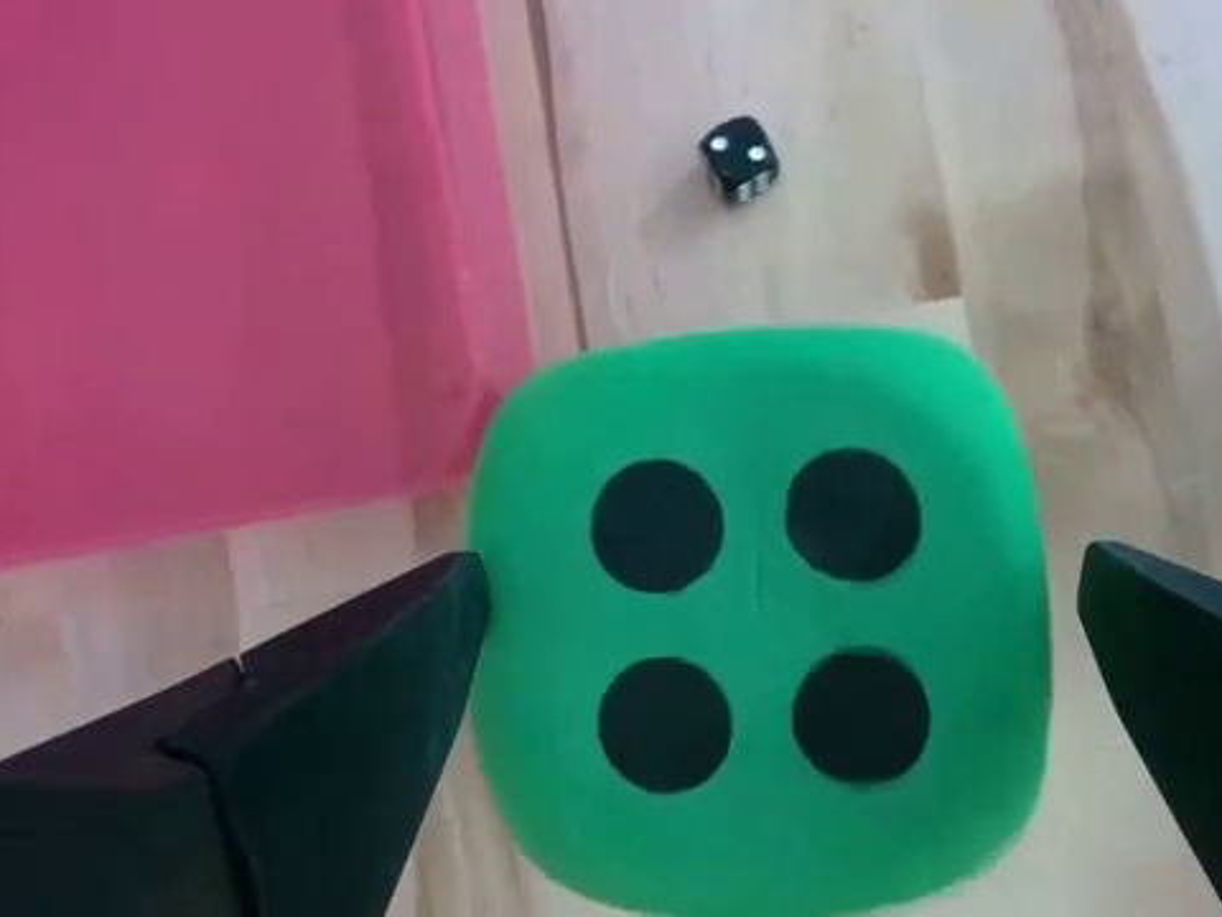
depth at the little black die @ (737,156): 18 centimetres
